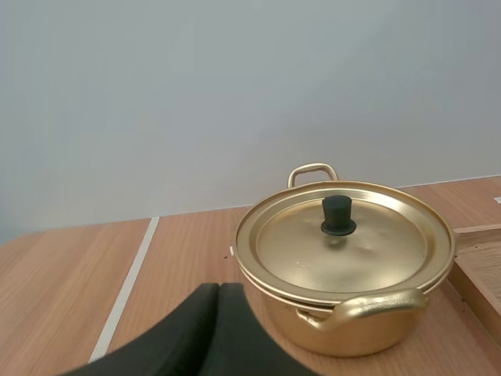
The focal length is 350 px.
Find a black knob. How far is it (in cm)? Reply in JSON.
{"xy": [338, 214], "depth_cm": 26.8}
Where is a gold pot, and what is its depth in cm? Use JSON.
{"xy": [347, 283], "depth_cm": 23.4}
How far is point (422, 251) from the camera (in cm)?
25.6
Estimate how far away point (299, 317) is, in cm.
23.9
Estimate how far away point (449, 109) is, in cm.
43.8
